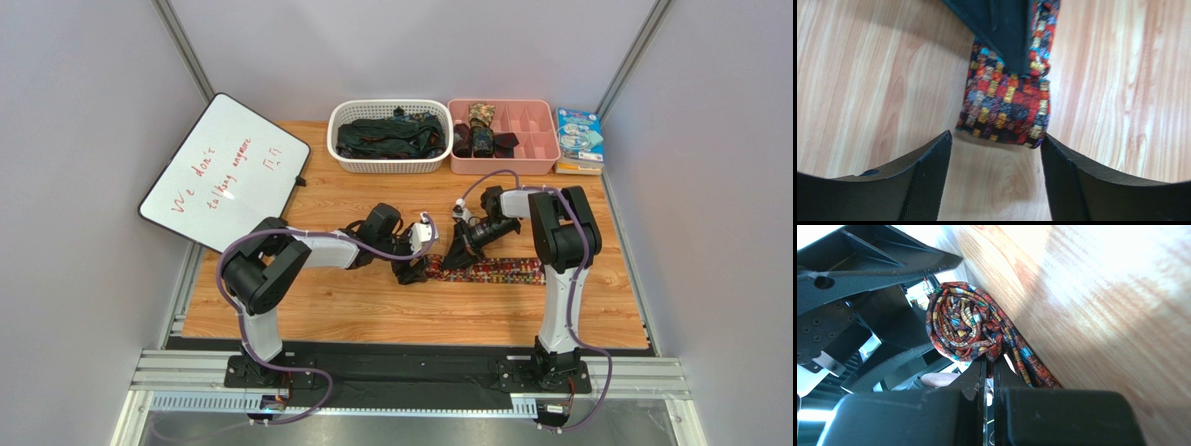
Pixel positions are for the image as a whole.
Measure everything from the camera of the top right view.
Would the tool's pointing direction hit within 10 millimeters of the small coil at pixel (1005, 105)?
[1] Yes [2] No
2

